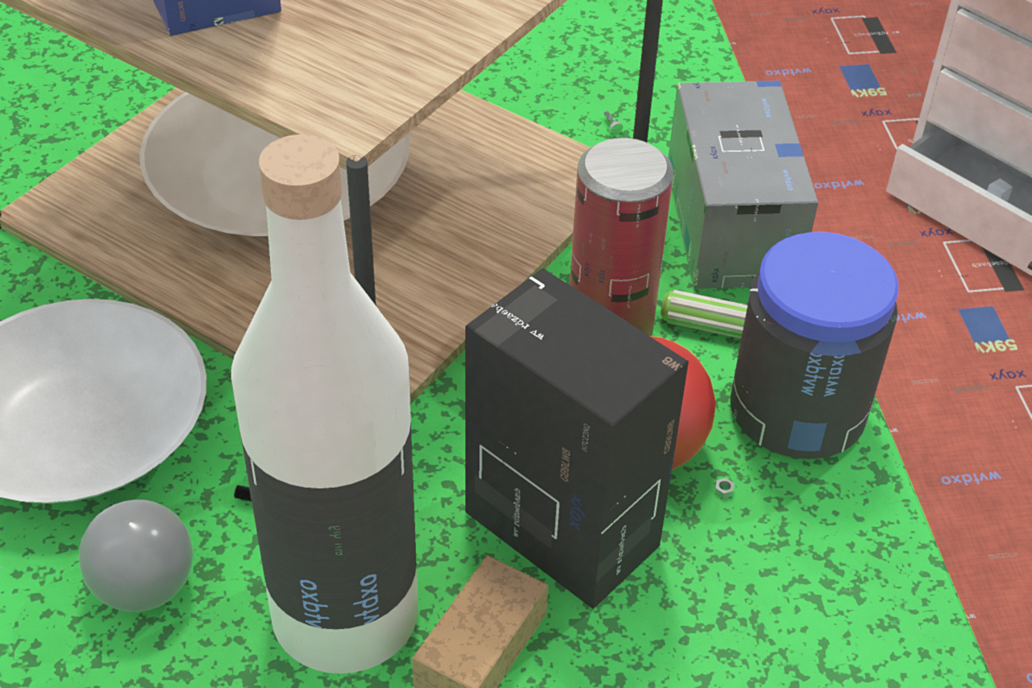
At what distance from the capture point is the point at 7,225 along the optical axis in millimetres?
976

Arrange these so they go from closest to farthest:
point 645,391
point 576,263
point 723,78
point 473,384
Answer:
point 645,391 → point 473,384 → point 576,263 → point 723,78

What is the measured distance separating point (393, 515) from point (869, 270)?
0.298m

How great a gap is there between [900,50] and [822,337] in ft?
6.191

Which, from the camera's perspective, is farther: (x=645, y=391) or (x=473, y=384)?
(x=473, y=384)

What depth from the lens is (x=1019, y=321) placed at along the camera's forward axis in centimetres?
210.9

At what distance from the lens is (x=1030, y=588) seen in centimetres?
179.9

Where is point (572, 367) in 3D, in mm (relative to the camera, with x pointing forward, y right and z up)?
(708, 26, -11)

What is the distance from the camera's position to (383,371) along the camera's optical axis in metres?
0.635

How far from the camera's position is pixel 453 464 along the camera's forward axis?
2.812 ft

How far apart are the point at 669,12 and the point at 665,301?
33.7 centimetres

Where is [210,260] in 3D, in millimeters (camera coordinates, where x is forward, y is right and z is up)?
(955, -192, 53)

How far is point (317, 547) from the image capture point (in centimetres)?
68.5

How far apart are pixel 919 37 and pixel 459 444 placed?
76.39 inches

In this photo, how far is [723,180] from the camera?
3.034 ft

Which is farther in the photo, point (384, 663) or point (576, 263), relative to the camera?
point (576, 263)

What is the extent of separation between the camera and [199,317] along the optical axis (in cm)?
92.1
